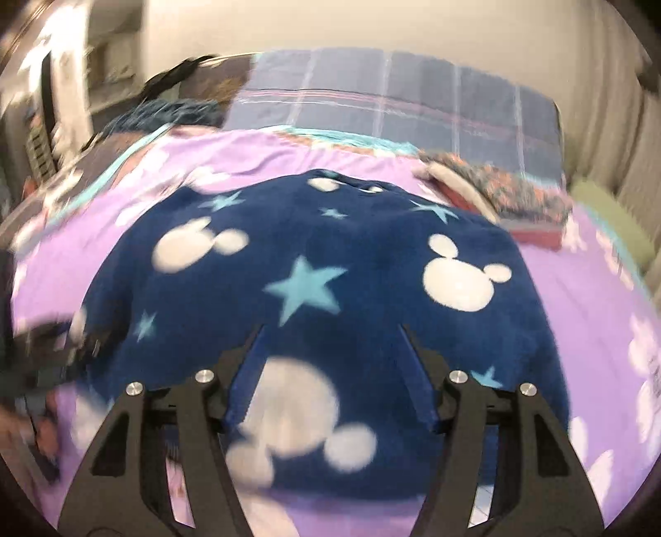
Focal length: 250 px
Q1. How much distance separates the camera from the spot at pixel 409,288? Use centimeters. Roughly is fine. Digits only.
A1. 18

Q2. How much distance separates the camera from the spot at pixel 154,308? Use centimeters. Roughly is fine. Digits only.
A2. 16

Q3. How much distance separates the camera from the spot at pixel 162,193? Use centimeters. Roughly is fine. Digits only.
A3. 44

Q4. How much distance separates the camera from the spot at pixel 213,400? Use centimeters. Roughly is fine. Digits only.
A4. 7

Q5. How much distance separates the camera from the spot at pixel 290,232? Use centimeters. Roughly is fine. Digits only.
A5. 21

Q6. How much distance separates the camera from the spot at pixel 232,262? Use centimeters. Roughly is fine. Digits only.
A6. 19

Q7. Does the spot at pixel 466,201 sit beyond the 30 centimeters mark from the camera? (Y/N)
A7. Y

